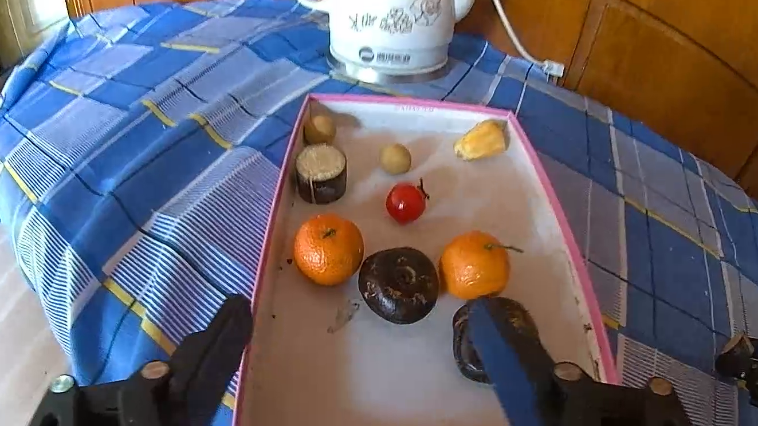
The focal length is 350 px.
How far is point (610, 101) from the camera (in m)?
0.43
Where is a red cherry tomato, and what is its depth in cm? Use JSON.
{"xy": [405, 202], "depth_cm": 22.7}
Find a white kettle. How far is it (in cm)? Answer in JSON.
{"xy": [392, 4], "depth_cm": 32.0}
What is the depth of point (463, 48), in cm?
48.3
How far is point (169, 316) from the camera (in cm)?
17.0
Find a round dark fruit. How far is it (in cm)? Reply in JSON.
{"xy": [398, 285], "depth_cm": 17.7}
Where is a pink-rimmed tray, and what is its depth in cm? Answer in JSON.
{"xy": [271, 239], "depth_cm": 19.6}
